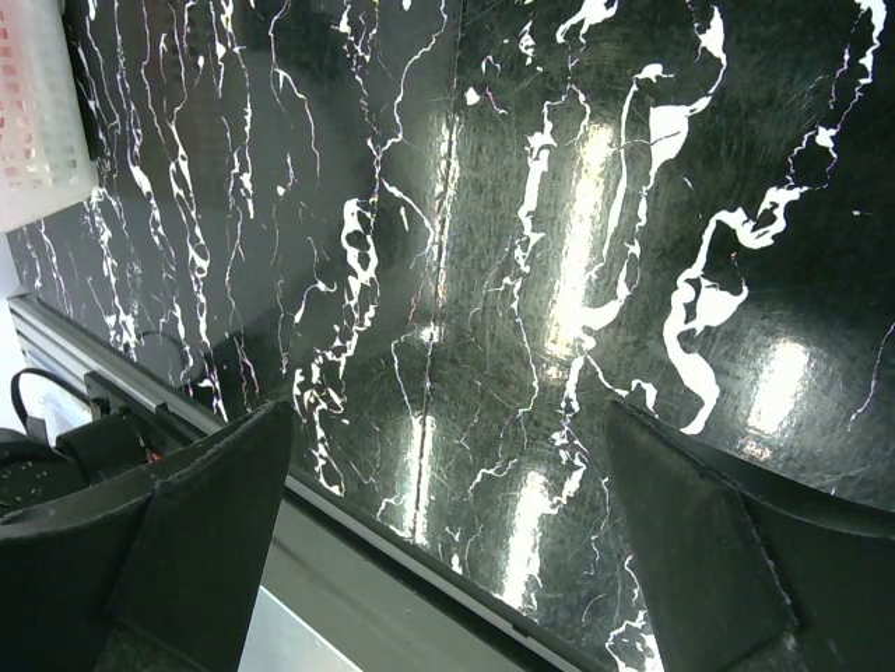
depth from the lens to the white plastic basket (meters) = 0.390
